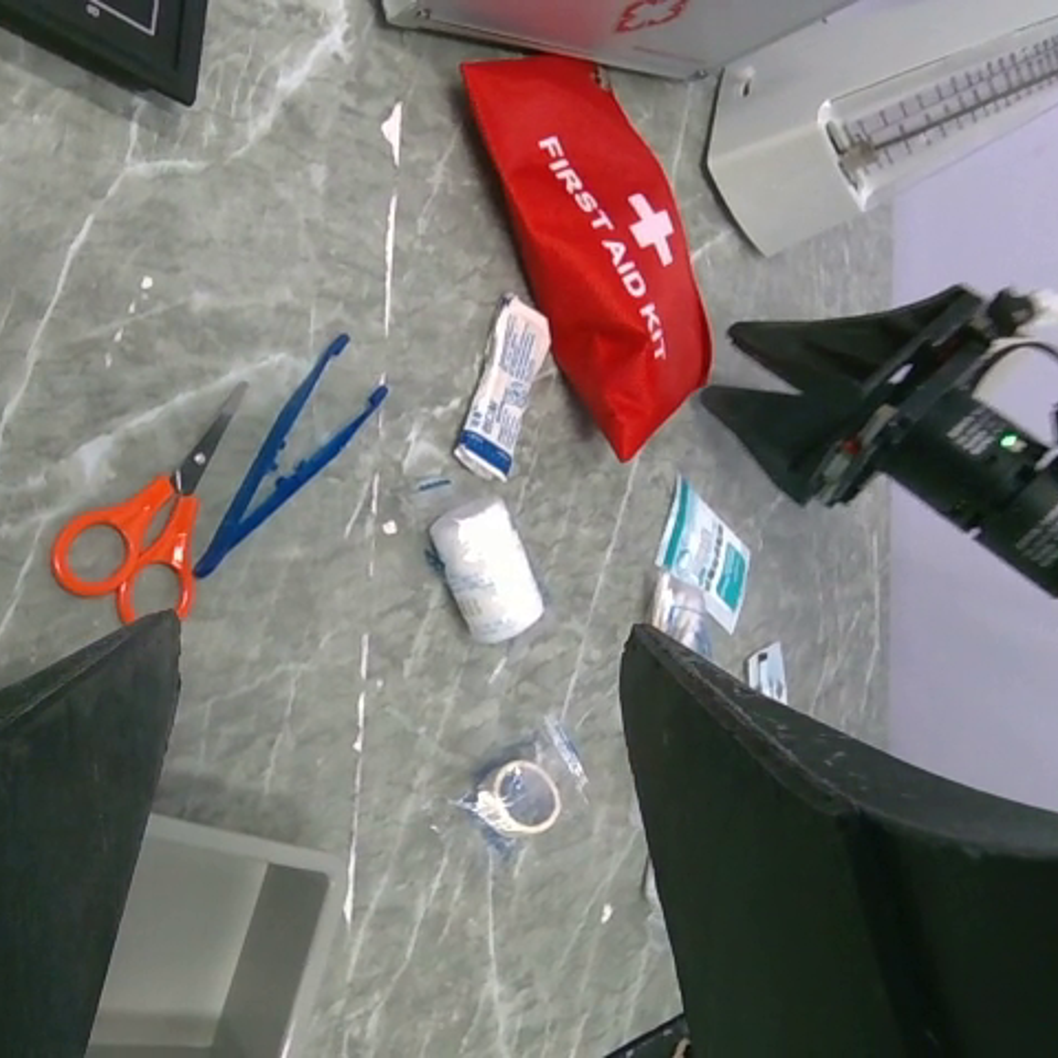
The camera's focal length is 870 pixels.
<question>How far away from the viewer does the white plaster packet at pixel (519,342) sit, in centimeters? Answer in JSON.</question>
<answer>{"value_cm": 38.9}</answer>
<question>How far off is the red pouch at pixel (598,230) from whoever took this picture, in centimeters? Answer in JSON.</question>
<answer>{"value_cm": 38.4}</answer>
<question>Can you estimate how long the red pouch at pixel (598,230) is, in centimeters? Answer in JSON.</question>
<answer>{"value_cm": 17.5}</answer>
